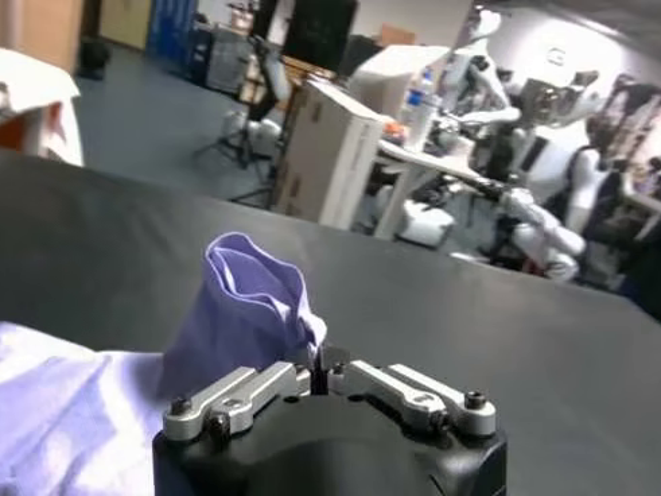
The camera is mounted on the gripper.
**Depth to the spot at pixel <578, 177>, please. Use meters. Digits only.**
1.92

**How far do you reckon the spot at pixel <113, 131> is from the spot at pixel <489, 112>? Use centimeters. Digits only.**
258

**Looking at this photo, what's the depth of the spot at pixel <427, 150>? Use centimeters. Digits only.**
160

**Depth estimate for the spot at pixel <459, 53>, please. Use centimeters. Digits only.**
262

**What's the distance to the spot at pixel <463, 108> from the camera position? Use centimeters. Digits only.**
281

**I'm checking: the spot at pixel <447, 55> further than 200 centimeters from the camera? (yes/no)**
Yes.

